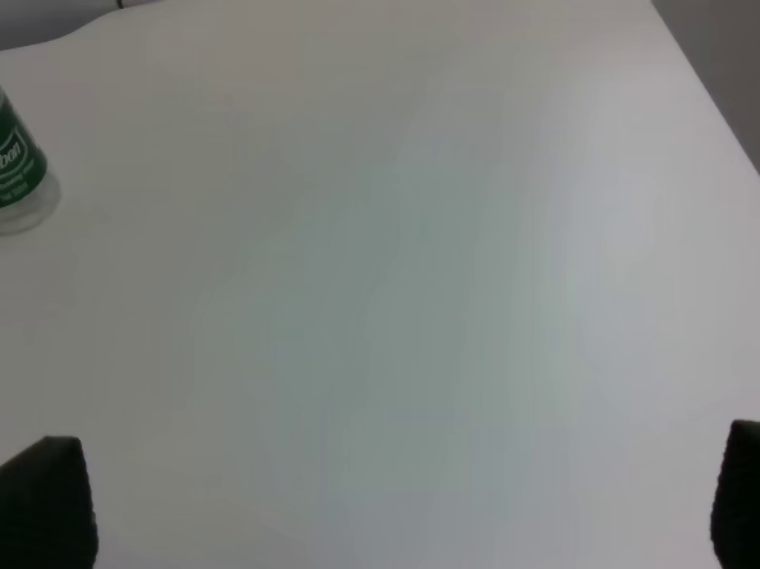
so is the bottle at pixel (5, 166) left of the tool tip or what
[A] Yes
[B] No
=> [A] Yes
How far from the camera would you say the bottle at pixel (5, 166) is?
[A] 0.38 meters
[B] 0.18 meters
[C] 1.62 meters
[D] 0.78 meters
=> [A] 0.38 meters
